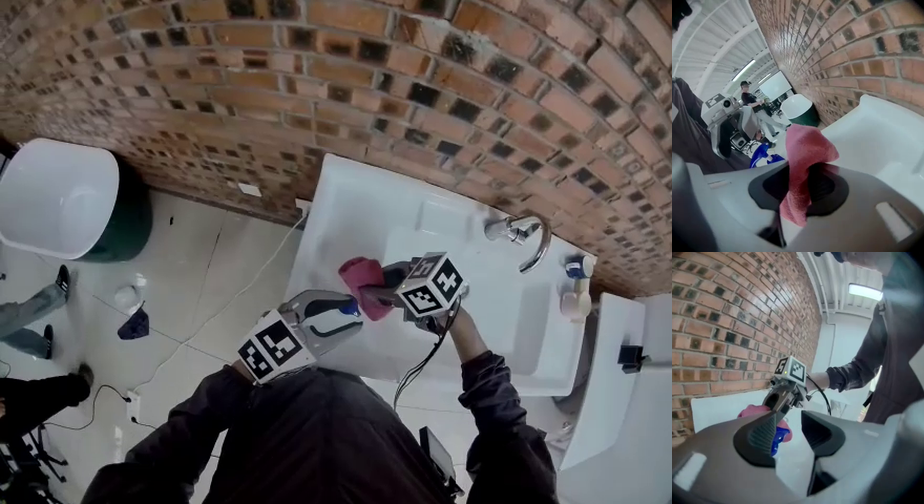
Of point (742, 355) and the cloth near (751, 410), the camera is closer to the cloth near (751, 410).
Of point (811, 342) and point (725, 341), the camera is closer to point (725, 341).
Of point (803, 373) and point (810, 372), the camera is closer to point (803, 373).
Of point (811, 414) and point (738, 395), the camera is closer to point (811, 414).
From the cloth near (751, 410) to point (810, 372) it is 64.1 inches.
